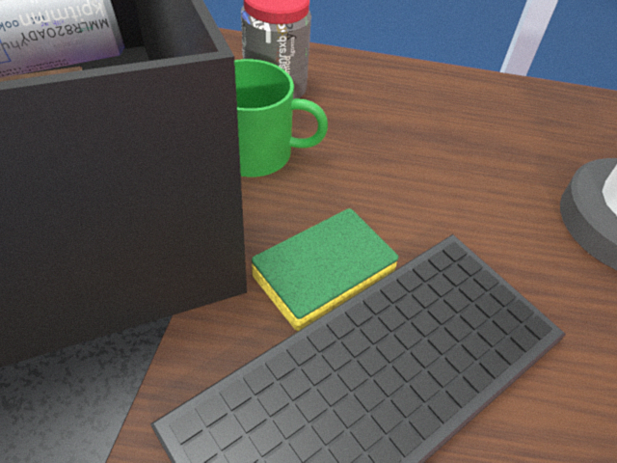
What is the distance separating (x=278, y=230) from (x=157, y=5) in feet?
0.72

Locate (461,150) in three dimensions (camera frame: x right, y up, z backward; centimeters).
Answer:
(17.3, 9.1, -58.3)

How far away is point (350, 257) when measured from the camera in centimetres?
44.4

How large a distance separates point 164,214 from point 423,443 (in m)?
0.23

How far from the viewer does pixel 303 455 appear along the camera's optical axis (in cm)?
34.4

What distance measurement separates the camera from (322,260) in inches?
17.32

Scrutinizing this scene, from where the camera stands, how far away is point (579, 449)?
372mm

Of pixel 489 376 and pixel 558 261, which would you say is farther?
pixel 558 261

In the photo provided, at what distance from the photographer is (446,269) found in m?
0.46

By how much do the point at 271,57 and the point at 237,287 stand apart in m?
0.27

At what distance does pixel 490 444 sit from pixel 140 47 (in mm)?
591

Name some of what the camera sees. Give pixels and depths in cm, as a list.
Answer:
- keyboard (372, 372): 38.5 cm
- mug (272, 122): 49.1 cm
- sponge (323, 267): 43.6 cm

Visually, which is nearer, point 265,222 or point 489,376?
point 489,376

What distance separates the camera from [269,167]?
0.53 meters

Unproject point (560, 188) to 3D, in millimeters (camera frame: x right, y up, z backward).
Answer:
(273, 47, -553)

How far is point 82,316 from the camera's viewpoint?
38.3 centimetres

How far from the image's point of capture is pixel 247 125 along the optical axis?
1.594 ft
